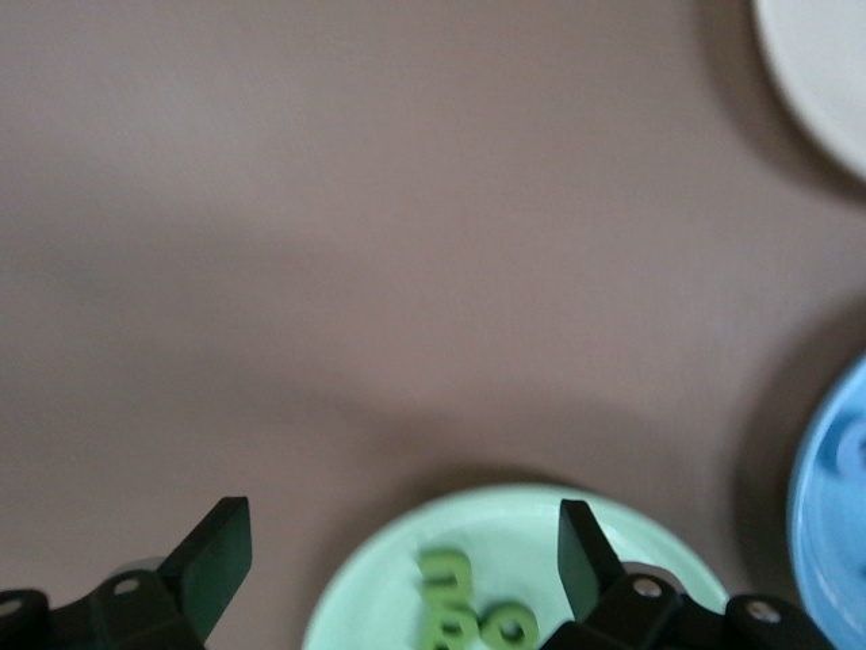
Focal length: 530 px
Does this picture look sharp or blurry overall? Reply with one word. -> Blurry
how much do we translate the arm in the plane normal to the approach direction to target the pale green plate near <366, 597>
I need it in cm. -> Left: 2.2 centimeters, down: 6.6 centimeters
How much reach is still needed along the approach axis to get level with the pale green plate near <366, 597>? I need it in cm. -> 6.9 centimeters
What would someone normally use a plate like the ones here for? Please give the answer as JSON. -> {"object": "plate", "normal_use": "holding or serving food"}
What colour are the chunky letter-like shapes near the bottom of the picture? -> Bright green
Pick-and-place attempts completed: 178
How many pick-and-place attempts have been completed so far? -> 178 attempts
